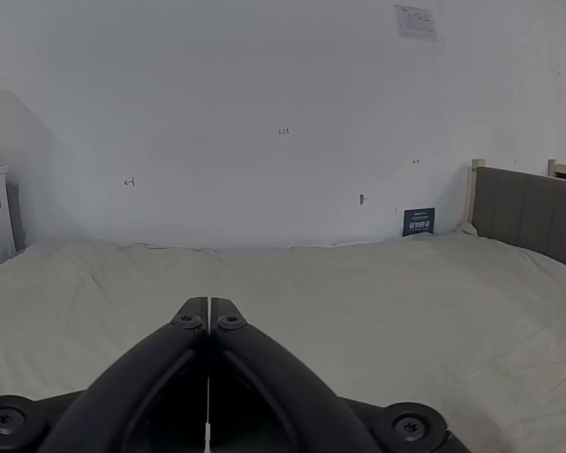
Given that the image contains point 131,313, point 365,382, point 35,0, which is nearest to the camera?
point 365,382

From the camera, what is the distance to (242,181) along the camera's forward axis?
1158mm

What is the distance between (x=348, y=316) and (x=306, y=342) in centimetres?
14.8

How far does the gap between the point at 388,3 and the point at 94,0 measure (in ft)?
4.423

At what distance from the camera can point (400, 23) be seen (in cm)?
107.8

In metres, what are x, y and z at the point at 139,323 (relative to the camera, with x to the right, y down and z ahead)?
(-0.317, 0.240, 0.616)

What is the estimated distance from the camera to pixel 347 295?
82.1 cm

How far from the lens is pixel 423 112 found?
120.6 centimetres

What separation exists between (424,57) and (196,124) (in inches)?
42.66

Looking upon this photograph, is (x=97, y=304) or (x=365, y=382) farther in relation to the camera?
(x=97, y=304)

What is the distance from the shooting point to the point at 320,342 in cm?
62.3

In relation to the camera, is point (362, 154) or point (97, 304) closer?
point (97, 304)

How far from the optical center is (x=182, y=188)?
112.9cm

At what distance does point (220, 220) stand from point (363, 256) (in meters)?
0.578

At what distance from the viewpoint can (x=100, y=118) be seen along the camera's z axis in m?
0.995

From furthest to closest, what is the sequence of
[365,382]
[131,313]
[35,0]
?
1. [35,0]
2. [131,313]
3. [365,382]

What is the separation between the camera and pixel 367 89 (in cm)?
113.9

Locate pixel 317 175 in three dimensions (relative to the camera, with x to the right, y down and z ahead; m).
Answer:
(0.146, -0.204, 1.201)

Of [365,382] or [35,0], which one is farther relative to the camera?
[35,0]

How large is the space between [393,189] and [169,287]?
998 millimetres

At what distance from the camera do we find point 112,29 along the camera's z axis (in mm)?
886

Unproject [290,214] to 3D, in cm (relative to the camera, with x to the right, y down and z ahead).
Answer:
(3.1, -4.9, 122.6)

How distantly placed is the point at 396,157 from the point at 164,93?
1024 millimetres
